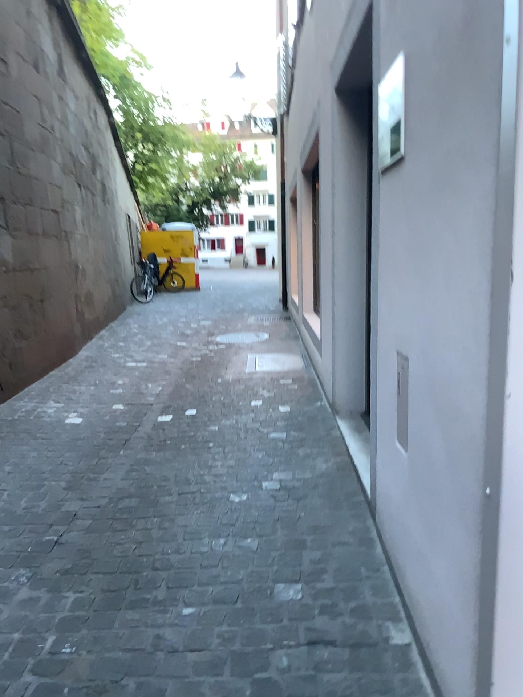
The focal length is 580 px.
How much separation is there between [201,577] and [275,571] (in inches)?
10.7

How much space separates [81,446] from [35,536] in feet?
3.62

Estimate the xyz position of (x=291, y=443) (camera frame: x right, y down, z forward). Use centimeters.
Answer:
(18, 61, 344)

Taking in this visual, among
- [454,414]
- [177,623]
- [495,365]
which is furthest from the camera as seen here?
[177,623]

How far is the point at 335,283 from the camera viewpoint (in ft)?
12.5

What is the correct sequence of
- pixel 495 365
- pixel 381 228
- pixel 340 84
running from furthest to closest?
1. pixel 340 84
2. pixel 381 228
3. pixel 495 365

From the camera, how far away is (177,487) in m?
2.94

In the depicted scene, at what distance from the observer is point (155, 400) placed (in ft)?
14.9

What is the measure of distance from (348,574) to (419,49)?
1.73 metres

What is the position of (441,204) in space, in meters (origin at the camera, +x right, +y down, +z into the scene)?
(0.43, -0.33, 1.39)

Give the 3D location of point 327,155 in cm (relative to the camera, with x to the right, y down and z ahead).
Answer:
(43, -119, 372)

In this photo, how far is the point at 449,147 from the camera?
52.6 inches

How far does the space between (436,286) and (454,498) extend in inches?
20.1

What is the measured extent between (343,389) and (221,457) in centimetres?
103

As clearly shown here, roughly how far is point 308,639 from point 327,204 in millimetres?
2718

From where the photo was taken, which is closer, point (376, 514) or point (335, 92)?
point (376, 514)

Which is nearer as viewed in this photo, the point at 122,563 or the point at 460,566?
the point at 460,566

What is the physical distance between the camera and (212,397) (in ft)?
14.8

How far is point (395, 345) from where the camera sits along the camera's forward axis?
6.43 ft

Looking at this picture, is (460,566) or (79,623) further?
(79,623)

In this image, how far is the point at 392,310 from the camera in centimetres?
197

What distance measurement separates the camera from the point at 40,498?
289 cm

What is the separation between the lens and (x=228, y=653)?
1.72 meters
